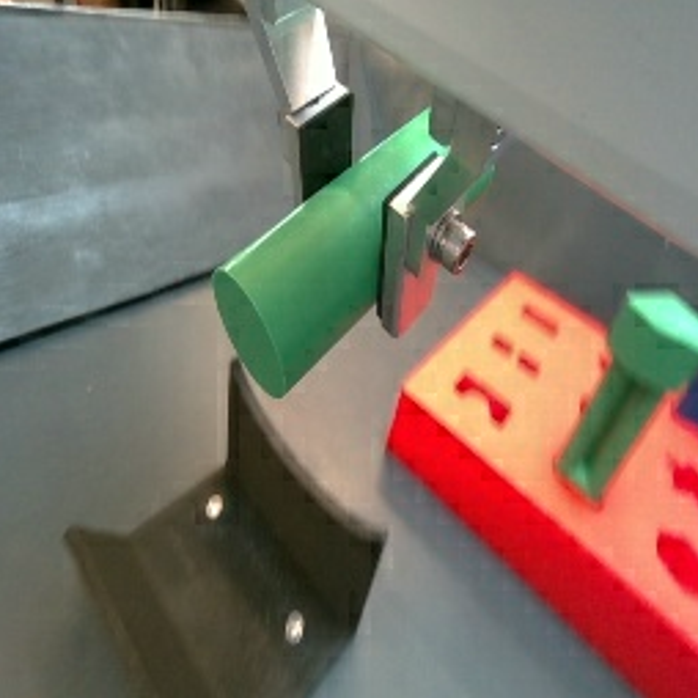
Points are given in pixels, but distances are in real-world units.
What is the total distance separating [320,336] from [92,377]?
278 mm

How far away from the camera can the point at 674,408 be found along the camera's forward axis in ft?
1.21

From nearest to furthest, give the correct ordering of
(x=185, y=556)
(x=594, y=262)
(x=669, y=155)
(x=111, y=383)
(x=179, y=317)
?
(x=669, y=155) → (x=185, y=556) → (x=111, y=383) → (x=179, y=317) → (x=594, y=262)

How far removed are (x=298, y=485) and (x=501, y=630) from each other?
0.485 feet

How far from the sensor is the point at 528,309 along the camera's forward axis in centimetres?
42.9

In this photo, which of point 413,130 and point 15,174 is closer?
point 413,130

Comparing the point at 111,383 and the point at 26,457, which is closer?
the point at 26,457

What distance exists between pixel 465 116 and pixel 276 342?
0.196ft

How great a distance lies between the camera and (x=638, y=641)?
0.830ft

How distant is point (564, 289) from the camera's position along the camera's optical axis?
1.726 ft

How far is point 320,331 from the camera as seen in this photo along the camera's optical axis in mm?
119

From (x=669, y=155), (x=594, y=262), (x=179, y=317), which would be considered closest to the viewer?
(x=669, y=155)

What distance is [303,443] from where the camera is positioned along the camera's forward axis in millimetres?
327

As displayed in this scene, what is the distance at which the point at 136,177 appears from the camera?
0.40 m

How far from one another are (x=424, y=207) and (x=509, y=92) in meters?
0.05

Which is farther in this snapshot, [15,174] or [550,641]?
[15,174]

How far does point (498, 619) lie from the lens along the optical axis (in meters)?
0.27

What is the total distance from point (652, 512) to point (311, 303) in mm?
288

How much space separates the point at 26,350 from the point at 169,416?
12.2 cm

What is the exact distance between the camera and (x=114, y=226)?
1.240ft

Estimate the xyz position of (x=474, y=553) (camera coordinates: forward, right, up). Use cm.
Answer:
(29.9, 8.7, -10.7)

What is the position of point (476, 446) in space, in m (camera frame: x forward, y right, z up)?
(0.291, 0.086, -0.050)

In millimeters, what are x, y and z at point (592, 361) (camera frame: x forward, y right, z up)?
(391, 221, -8)
